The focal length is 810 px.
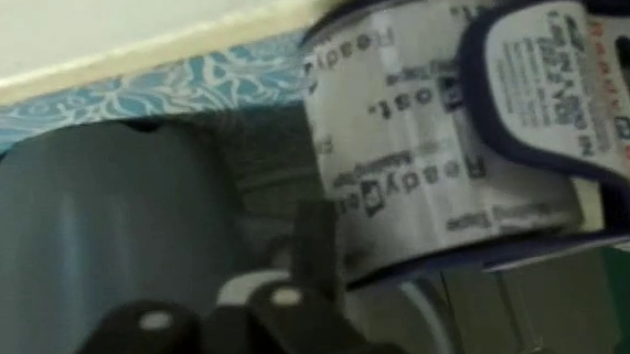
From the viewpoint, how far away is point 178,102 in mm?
188

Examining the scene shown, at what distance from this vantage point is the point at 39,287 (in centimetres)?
18.1

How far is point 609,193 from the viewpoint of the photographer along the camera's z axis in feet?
0.51

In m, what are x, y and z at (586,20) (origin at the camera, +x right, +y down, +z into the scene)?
(0.054, -0.031, 0.160)

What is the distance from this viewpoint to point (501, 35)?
15.0cm

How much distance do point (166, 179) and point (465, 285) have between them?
0.536 ft

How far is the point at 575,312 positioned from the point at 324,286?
207 millimetres

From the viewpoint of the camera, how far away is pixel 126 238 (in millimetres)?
182

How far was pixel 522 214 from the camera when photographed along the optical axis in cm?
14.9

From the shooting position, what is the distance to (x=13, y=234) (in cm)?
18.7

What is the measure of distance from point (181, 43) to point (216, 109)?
0.128ft

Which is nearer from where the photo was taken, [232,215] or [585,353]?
[232,215]

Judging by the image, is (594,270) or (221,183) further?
(594,270)

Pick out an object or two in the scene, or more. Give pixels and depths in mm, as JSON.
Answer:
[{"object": "tape dispenser", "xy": [436, 127], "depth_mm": 151}, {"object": "blue-grey cup", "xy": [98, 225], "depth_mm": 182}]

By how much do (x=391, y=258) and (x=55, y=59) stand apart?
7.6 cm

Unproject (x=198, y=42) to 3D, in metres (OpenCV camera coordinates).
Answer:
(-0.023, -0.027, 0.161)

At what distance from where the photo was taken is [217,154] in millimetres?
212

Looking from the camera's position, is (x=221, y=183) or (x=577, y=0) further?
(x=221, y=183)
